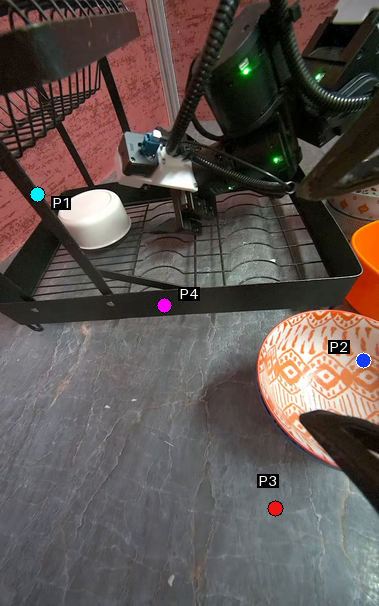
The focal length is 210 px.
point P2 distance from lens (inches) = 7.6
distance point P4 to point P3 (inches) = 8.2
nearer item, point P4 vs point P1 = point P1
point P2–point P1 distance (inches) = 11.1
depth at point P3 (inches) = 6.9
